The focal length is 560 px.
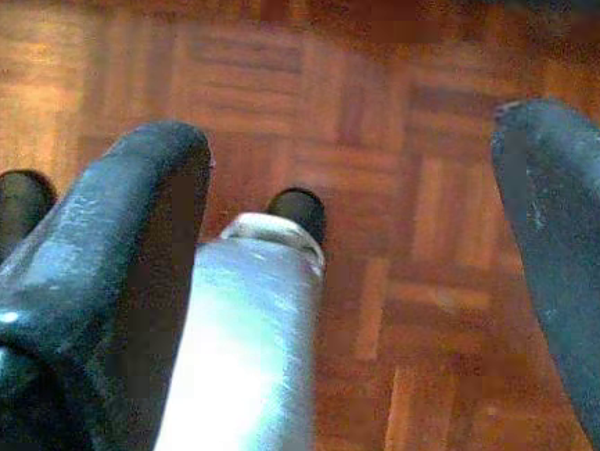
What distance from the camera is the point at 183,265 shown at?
0.275 feet

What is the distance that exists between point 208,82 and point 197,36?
52 mm

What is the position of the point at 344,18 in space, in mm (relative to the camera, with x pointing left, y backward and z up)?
(-50, -613, 231)

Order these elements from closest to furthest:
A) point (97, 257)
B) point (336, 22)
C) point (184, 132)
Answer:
point (97, 257) < point (184, 132) < point (336, 22)

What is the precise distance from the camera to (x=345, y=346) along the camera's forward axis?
68.0 centimetres

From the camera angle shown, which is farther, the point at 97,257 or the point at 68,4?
the point at 68,4

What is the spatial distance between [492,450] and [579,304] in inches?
27.49

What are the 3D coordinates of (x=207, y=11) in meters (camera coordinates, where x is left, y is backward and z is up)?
(0.103, -0.626, 0.239)

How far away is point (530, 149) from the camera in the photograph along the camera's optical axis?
0.265 ft

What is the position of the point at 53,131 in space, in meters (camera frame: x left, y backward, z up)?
(0.282, -0.665, 0.109)

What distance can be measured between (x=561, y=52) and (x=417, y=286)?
0.32 meters

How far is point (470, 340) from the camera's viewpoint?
661mm

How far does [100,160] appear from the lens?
2.92 inches

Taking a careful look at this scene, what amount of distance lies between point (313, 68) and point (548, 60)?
0.27 m

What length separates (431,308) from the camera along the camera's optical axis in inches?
25.96

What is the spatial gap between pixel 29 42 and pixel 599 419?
28.13 inches

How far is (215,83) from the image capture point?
64.1 cm

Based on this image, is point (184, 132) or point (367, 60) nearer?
point (184, 132)

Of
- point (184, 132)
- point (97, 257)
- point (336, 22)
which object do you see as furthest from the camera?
point (336, 22)

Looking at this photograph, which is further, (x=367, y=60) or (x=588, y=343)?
(x=367, y=60)

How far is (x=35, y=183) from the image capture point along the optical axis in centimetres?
65.7

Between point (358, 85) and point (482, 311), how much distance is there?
301 mm

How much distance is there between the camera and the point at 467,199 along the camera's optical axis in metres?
0.64
